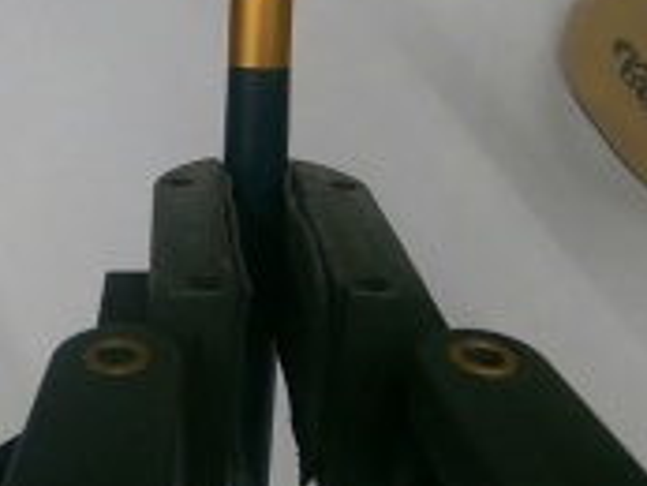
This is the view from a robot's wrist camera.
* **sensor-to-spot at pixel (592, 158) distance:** 25cm
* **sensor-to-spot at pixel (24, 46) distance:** 24cm
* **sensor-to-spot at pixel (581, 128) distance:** 25cm
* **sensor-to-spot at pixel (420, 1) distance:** 26cm
